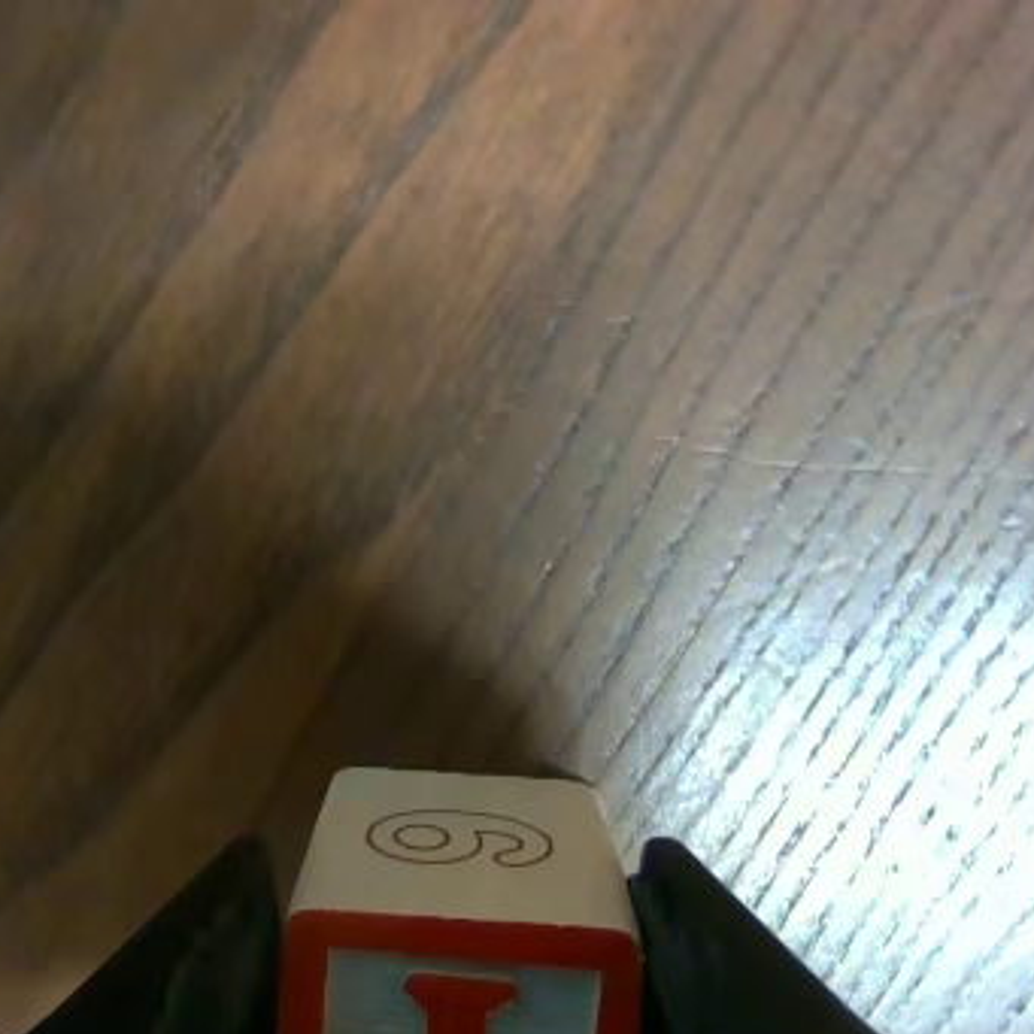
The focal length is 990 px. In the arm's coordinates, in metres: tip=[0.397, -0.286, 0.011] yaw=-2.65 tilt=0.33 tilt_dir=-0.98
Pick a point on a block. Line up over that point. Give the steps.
Block: pixel (459, 950)
Spot straight below the gripper: (433, 895)
Error right in the image ≈ 0.003 m
Error up in the image ≈ 0.003 m
Image right, in the arm's axes = (cos(yaw), sin(yaw)) = (cos(-2.65), sin(-2.65)) = (-0.882, -0.472)
Image up, in the arm's axes = (-sin(yaw), cos(yaw)) = (0.472, -0.882)
Move = error right × image right + error up × image up = 0.003 × (-0.882, -0.472) + 0.003 × (0.472, -0.882) = (-0.001, -0.004) m
New position = tip + move = (0.397, -0.286) + (-0.001, -0.004) = (0.396, -0.290) m
Distance to move = √((-0.001)² + (-0.004)²) = 0.004 m
Already lined up (within 0.02 m)? 0.004 < 0.02, so yes
